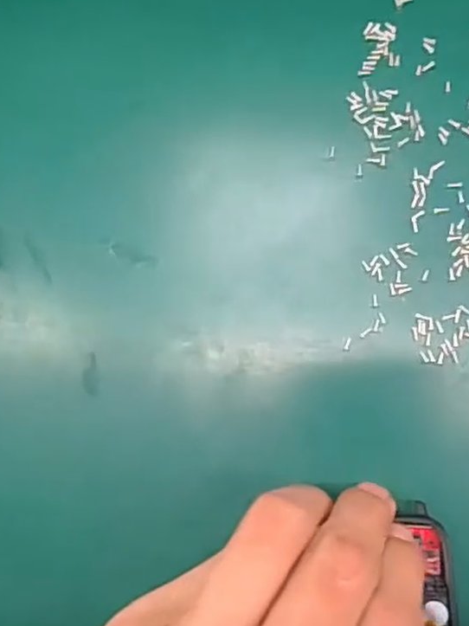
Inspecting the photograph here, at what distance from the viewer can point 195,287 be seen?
215 mm

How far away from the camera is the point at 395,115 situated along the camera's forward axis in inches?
8.42

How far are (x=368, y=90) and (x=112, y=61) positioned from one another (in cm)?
9.6

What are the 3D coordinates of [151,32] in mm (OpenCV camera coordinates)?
(-31, -105, 242)

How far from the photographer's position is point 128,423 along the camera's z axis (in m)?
0.213

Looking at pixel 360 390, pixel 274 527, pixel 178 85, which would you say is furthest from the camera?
pixel 178 85

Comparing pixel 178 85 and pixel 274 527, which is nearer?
pixel 274 527

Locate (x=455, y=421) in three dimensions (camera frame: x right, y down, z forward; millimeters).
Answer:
(70, 34, 200)

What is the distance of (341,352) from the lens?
206 millimetres

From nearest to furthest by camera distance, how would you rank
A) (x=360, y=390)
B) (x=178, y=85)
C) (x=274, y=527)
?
(x=274, y=527)
(x=360, y=390)
(x=178, y=85)

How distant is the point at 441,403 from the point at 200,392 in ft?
0.254

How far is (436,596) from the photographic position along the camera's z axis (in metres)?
0.184

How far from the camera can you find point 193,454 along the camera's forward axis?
20.8 centimetres

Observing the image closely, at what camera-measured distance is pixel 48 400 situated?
0.715 feet

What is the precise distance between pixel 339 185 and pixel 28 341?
11.8 cm

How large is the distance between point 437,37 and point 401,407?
124mm

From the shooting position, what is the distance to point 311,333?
20.8cm

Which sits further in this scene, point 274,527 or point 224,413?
point 224,413

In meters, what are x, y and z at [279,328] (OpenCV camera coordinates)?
(0.015, 0.005, 0.210)

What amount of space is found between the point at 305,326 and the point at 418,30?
107 mm

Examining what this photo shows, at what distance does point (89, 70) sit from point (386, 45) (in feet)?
0.357

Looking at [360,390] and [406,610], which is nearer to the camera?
[406,610]

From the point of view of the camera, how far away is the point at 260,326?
0.210m
